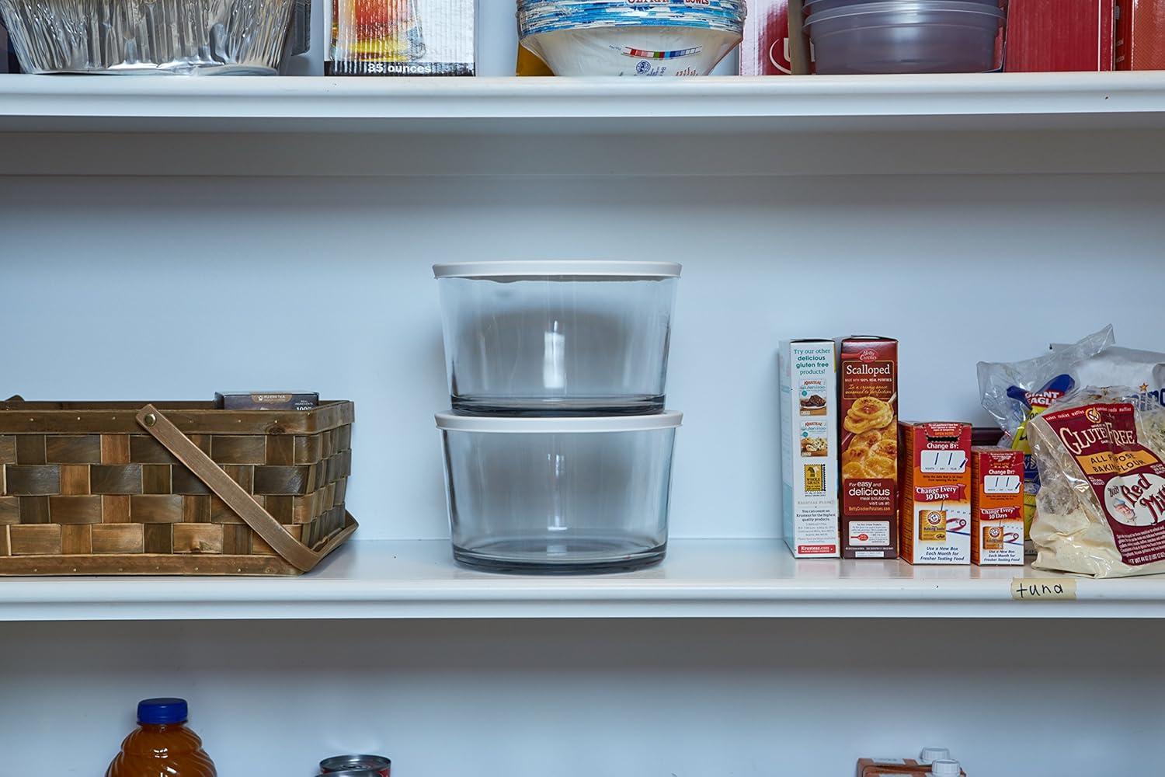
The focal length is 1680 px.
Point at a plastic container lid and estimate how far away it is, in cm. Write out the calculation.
Pixel: (557, 270)
Endpoints: (433, 270), (680, 267)
Apparent size = sqrt((680 - 433)^2 + (270 - 267)^2) = 247 px
True size ≈ 20.6 cm
Depth = focal length * true size / apparent size = 1680 * 20.6 / 247 = 140.1 cm
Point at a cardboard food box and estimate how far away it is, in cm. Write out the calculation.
Pixel: (868, 445)
Endpoints: (868, 336), (871, 557)
Apparent size = sqrt((871 - 868)^2 + (557 - 336)^2) = 221 px
True size ≈ 19.4 cm
Depth = focal length * true size / apparent size = 1680 * 19.4 / 221 = 147.5 cm
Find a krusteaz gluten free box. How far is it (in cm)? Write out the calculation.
Pixel: (808, 447)
Endpoints: (806, 340), (813, 557)
Apparent size = sqrt((813 - 806)^2 + (557 - 340)^2) = 217 px
True size ≈ 19.2 cm
Depth = focal length * true size / apparent size = 1680 * 19.2 / 217 = 148.6 cm
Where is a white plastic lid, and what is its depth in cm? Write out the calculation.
Pixel: (558, 424)
Endpoints: (437, 424), (682, 419)
Apparent size = sqrt((682 - 437)^2 + (424 - 419)^2) = 245 px
True size ≈ 20.4 cm
Depth = focal length * true size / apparent size = 1680 * 20.4 / 245 = 139.9 cm
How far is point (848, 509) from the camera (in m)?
1.479
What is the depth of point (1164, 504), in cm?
140.3
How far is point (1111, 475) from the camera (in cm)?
140.6
